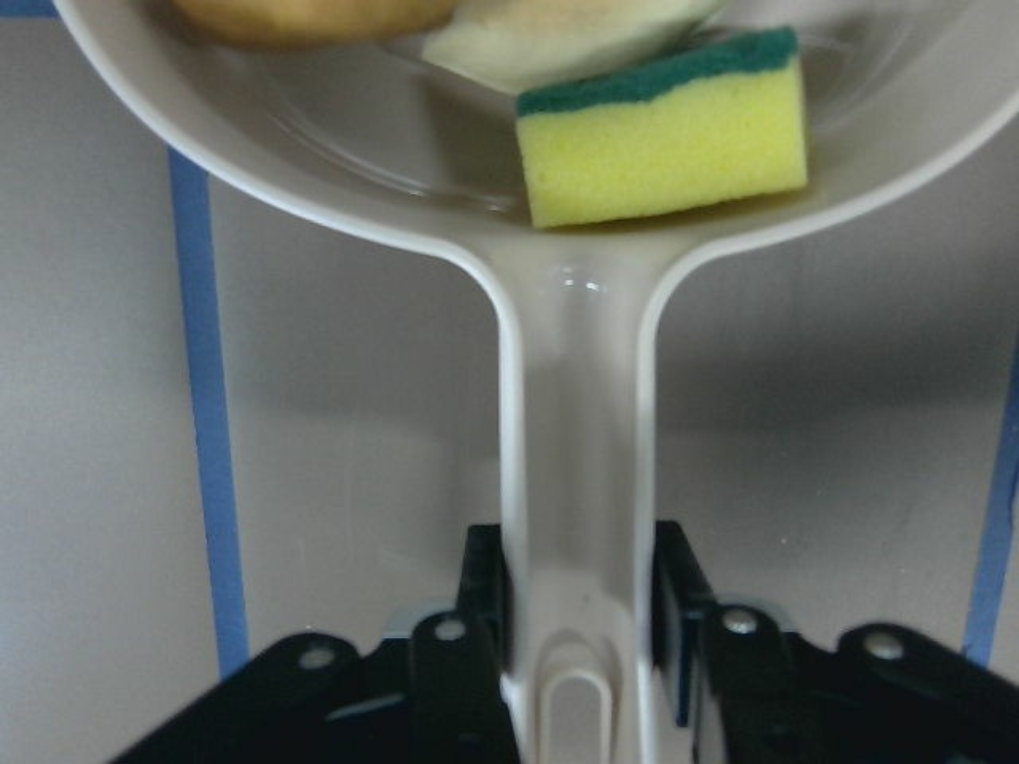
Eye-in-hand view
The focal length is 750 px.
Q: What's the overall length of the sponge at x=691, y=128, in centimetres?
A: I'd say 5.6 centimetres.
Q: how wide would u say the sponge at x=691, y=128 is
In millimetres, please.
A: The sponge at x=691, y=128: about 30 millimetres.
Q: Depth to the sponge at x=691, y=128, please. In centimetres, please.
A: I'd estimate 14.6 centimetres.
